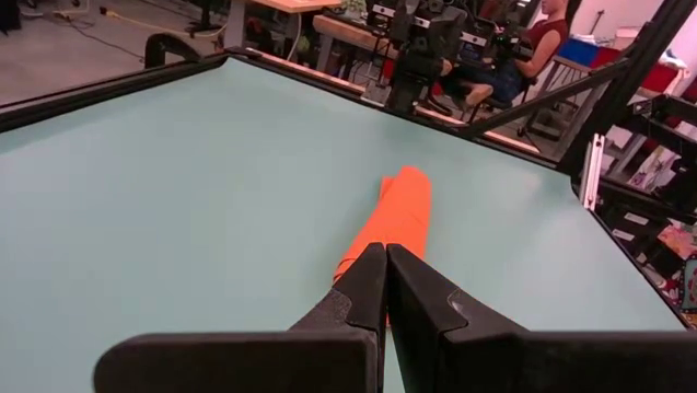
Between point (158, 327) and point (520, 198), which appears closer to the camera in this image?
point (158, 327)

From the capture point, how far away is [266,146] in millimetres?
503

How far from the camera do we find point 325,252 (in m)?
0.35

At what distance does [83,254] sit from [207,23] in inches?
129.71

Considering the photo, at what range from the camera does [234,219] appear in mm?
356

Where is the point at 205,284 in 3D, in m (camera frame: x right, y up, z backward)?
(-0.114, -0.070, -0.281)

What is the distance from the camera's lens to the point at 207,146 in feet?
1.50

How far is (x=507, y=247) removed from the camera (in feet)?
1.52

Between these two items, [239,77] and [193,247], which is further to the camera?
[239,77]

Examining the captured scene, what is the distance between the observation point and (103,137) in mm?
408

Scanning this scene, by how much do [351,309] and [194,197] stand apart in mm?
342

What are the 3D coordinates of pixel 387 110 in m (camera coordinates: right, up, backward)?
(0.084, 0.185, -0.760)

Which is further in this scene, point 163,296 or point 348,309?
point 163,296

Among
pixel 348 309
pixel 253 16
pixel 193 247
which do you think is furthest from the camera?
pixel 253 16

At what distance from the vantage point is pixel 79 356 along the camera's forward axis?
0.693ft

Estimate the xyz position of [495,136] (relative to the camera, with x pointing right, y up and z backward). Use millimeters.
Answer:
(332, 136, -797)

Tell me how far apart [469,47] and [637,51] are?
32.5cm

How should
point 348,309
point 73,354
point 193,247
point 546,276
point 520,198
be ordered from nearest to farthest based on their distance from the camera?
point 348,309, point 73,354, point 193,247, point 546,276, point 520,198

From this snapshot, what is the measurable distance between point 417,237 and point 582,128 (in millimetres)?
555

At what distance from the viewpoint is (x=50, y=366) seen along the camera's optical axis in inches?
8.01

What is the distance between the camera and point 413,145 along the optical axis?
67.3cm

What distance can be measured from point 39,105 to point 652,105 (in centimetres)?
114.2

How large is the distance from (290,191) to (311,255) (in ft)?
0.36
